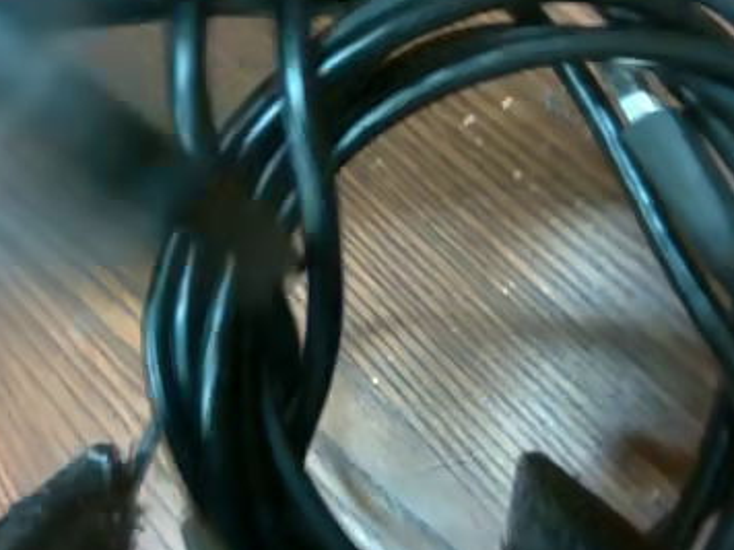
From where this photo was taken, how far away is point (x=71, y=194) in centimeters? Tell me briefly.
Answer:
I'd say 23.6 centimetres.
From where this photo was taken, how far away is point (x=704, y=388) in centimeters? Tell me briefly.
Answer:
I'd say 14.8 centimetres.
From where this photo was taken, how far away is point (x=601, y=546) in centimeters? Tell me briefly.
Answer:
I'd say 6.8 centimetres.
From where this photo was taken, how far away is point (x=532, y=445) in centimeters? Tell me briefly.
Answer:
I'd say 16.0 centimetres.
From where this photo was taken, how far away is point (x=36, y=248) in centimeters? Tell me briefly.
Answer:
I'd say 24.0 centimetres.
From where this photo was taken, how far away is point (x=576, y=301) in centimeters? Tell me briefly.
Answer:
I'd say 16.1 centimetres.
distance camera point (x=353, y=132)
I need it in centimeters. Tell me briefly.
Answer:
Maybe 9.6 centimetres.
